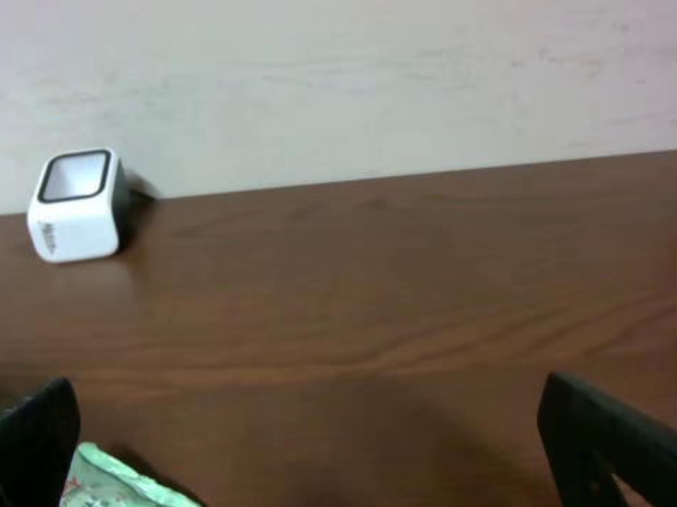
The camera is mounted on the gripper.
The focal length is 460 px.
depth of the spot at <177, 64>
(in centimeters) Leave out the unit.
52
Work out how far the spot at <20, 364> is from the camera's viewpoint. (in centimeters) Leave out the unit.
35
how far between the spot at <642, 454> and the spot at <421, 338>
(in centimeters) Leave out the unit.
28
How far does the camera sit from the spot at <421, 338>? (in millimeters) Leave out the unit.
355
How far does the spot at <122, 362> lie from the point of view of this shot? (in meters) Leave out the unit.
0.35
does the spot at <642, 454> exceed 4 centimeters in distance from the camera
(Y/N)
Y
